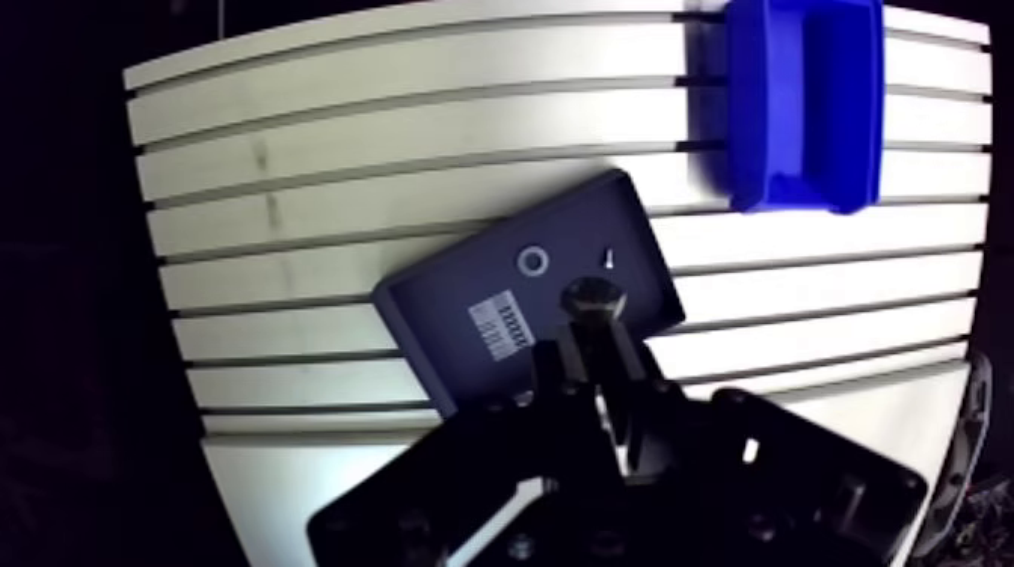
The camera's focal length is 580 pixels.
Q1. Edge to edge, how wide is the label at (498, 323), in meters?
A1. 0.036

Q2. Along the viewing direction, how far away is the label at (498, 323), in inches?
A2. 17.9

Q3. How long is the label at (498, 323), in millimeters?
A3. 51

